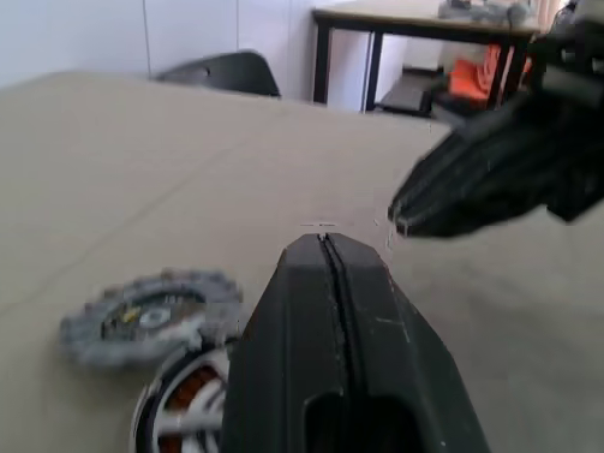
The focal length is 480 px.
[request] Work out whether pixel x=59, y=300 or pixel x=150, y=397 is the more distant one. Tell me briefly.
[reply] Out of pixel x=59, y=300 and pixel x=150, y=397, the one further from the camera is pixel x=59, y=300.
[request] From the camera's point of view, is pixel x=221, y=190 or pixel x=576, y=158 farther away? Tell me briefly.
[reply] Of pixel x=576, y=158 and pixel x=221, y=190, the one farther from the camera is pixel x=221, y=190.
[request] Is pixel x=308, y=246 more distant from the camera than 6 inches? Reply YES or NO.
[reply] NO
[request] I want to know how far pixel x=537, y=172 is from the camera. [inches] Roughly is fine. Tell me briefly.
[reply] Along the camera's viewing axis, pixel x=537, y=172 is 7 inches out.
